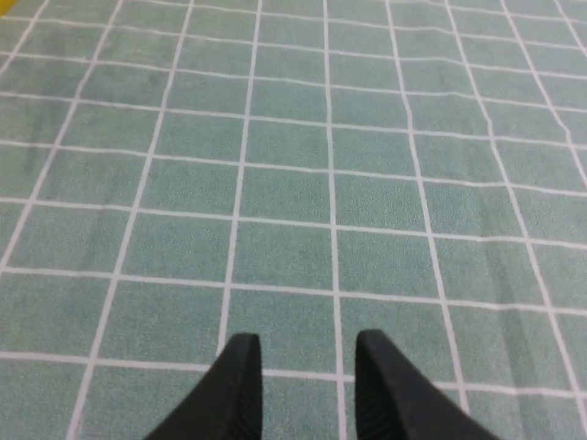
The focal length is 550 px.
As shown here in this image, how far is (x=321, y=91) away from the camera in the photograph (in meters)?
0.348

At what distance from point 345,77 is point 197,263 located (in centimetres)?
17.5

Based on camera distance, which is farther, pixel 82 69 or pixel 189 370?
pixel 82 69

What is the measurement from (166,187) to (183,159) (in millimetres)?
23

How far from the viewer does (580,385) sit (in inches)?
9.02

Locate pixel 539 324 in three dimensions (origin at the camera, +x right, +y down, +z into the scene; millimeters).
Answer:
(109, 46, 247)

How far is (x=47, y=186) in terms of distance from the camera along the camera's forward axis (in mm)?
273

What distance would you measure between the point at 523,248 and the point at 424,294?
63mm

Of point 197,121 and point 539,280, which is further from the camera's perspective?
point 197,121

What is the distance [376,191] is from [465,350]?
96 mm

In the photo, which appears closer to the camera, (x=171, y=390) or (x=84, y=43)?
(x=171, y=390)

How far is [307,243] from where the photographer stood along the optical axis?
265mm

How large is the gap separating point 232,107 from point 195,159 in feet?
0.163

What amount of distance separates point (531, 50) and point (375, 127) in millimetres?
159

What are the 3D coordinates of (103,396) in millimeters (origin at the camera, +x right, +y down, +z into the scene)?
(-71, 66, 206)

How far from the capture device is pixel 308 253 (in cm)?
26.1

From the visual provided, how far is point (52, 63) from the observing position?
0.339 metres

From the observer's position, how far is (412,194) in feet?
0.969

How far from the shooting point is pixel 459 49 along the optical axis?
1.303 feet

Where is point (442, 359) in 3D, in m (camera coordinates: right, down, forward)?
(0.062, 0.058, 0.231)

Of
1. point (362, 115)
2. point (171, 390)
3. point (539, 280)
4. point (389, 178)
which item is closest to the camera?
point (171, 390)

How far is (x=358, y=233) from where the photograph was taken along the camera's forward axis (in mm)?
273

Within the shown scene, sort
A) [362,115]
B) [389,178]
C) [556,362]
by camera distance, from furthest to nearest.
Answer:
[362,115] → [389,178] → [556,362]
